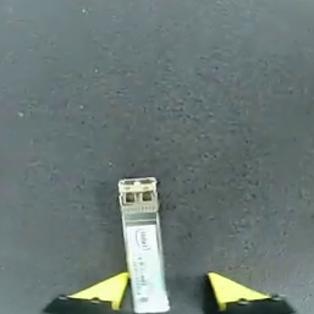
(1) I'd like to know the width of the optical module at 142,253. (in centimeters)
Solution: 1.3 centimeters
